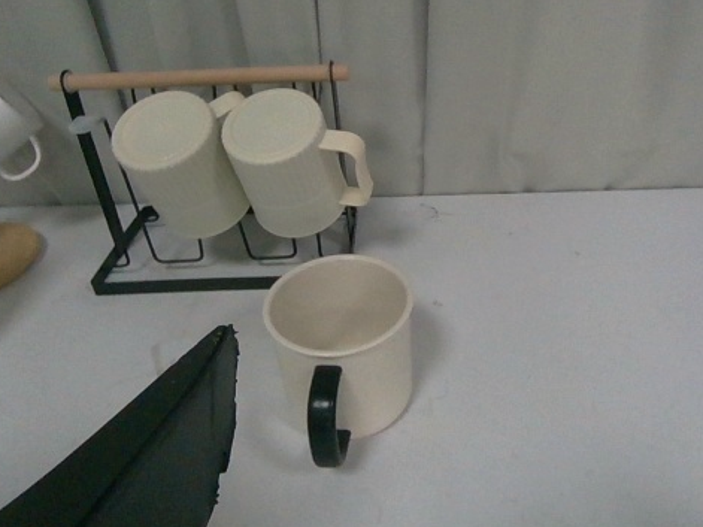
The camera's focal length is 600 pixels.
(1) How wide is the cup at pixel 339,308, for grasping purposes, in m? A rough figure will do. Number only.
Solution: 0.08
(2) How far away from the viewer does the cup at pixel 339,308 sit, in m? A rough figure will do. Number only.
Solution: 0.44
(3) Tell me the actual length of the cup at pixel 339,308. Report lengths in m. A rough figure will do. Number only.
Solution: 0.12
